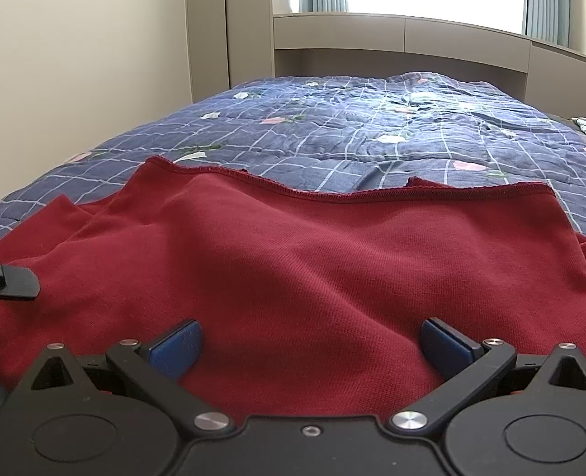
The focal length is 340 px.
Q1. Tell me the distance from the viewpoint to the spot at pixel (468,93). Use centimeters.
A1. From the viewpoint of this photo, the spot at pixel (468,93) is 86.3 centimeters away.

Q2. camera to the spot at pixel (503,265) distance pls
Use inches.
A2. Relative to the camera, the spot at pixel (503,265) sits at a depth of 6.9 inches.

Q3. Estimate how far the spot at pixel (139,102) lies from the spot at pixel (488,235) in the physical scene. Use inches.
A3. The Euclidean distance from the spot at pixel (488,235) to the spot at pixel (139,102) measures 67.9 inches.

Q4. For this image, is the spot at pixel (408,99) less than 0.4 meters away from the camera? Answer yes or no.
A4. no

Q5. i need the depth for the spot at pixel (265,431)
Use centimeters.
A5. The depth of the spot at pixel (265,431) is 5.4 centimeters.

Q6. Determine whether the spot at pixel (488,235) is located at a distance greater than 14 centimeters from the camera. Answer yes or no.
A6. yes

